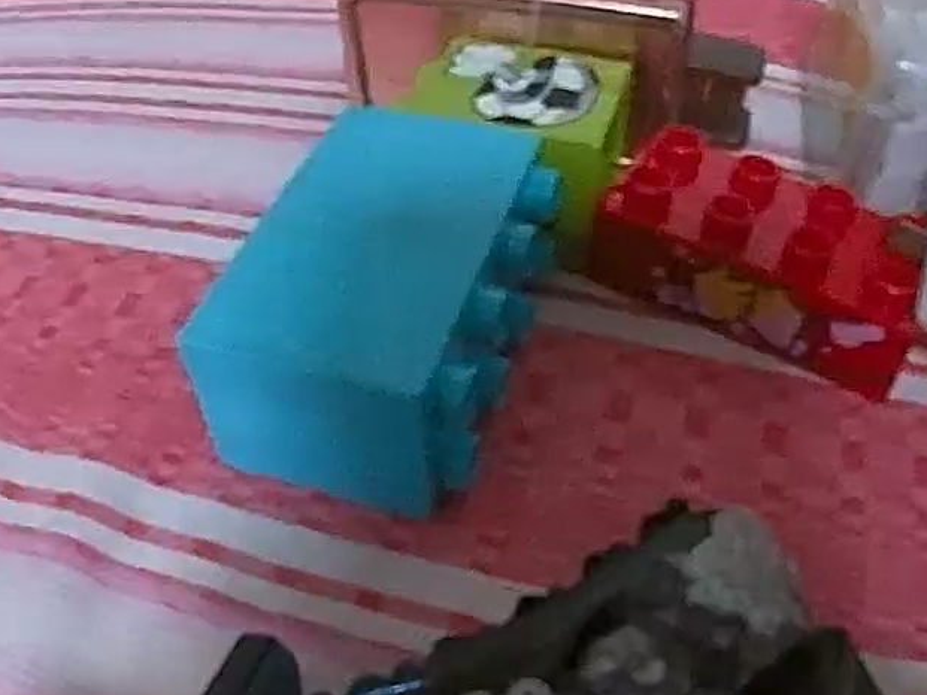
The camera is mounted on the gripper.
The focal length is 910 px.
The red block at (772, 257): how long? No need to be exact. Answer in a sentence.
It's 6 cm long.
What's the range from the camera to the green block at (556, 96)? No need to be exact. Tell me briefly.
Estimated at 16 cm.
